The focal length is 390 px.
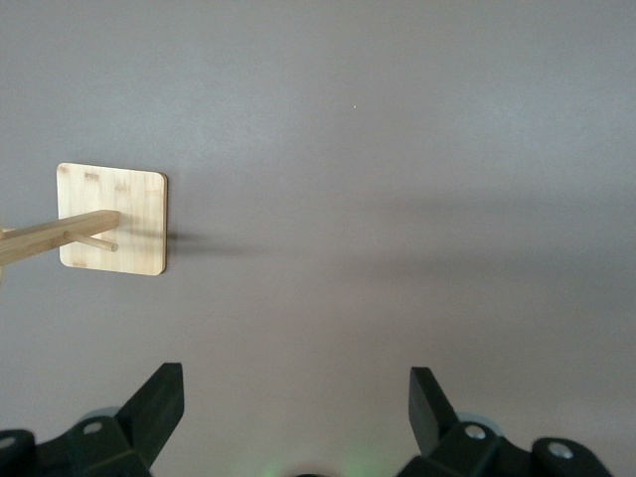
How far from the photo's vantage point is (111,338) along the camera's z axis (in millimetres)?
636

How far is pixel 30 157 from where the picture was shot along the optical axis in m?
0.57

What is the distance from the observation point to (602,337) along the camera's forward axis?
63.3 centimetres

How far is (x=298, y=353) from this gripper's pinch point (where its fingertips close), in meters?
0.49

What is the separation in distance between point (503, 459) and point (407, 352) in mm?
563

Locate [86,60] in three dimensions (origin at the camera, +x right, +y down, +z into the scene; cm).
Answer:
(-33.5, -26.1, 54.6)

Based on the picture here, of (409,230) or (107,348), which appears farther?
(107,348)

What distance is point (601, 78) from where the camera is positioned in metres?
0.55

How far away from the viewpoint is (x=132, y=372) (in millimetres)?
649

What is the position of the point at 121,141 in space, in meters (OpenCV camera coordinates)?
(-0.297, -0.151, 0.569)

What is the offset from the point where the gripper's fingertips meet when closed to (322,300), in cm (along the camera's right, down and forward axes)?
(1.3, 3.1, 45.6)

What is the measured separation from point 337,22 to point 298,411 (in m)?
0.62

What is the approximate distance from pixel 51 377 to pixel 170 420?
0.68 metres

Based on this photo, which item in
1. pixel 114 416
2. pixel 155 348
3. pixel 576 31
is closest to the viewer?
pixel 114 416

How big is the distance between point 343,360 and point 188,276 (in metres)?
0.29

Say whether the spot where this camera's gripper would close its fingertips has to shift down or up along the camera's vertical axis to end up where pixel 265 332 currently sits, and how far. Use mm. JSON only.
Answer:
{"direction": "down", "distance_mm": 85}

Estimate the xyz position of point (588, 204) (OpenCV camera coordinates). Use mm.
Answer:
(412, -59, 588)

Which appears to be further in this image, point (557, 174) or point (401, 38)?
point (557, 174)

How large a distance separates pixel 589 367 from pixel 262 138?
25.79 inches

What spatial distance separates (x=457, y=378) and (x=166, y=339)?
49.2 centimetres

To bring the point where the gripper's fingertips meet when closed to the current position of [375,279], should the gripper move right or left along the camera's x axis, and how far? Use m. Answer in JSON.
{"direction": "right", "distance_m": 0.096}

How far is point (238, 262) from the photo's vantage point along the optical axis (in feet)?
2.00

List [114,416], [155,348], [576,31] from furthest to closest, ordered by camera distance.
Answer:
[155,348] > [576,31] > [114,416]

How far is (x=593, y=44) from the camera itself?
21.27 inches

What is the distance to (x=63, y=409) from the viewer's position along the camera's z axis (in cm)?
66.5

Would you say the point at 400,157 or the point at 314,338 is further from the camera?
the point at 314,338

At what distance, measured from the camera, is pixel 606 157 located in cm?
57.3
